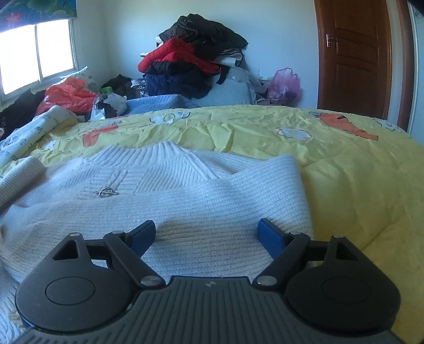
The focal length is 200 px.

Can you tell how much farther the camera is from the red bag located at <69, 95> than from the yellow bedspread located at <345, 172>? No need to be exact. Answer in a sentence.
The additional distance from the camera to the red bag located at <69, 95>, beyond the yellow bedspread located at <345, 172>, is 19 in.

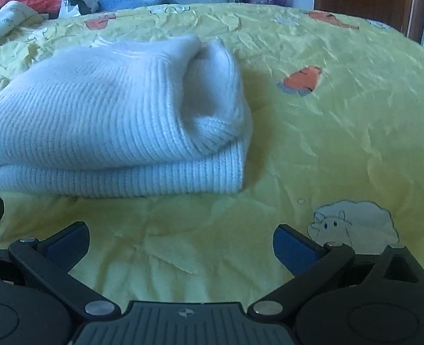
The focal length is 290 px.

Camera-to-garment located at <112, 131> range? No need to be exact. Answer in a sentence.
The estimated depth of the garment located at <112, 131> from the camera is 7 in.

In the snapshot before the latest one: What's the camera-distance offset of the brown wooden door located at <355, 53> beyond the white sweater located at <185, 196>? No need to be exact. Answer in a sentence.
Depth-wise, the brown wooden door located at <355, 53> exceeds the white sweater located at <185, 196> by 41 in.

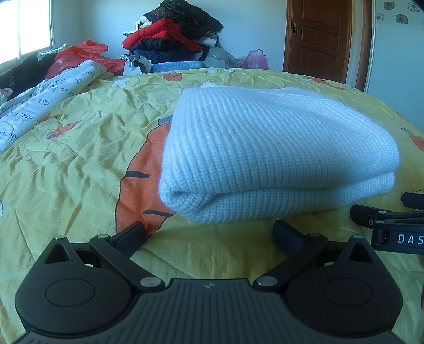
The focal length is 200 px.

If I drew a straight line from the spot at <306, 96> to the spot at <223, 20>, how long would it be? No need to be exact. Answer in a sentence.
The Euclidean distance from the spot at <306, 96> to the spot at <223, 20> measures 88 in.

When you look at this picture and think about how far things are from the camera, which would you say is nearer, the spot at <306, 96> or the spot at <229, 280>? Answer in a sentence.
When the spot at <306, 96> and the spot at <229, 280> are compared by distance to the camera, the closer is the spot at <229, 280>.

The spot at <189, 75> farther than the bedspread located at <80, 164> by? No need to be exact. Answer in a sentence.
The spot at <189, 75> is more remote from the camera than the bedspread located at <80, 164> by 14 in.

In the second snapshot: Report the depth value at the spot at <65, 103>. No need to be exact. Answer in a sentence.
The z-distance from the camera to the spot at <65, 103> is 7 in.

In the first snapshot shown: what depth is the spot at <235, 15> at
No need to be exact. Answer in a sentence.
From where the picture was taken, the spot at <235, 15> is about 58 in away.

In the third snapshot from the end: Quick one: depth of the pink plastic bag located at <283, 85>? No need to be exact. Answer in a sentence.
The distance from the camera to the pink plastic bag located at <283, 85> is 59 in.

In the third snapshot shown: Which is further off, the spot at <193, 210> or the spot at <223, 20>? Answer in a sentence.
Of the spot at <193, 210> and the spot at <223, 20>, the one with the larger depth is the spot at <223, 20>.

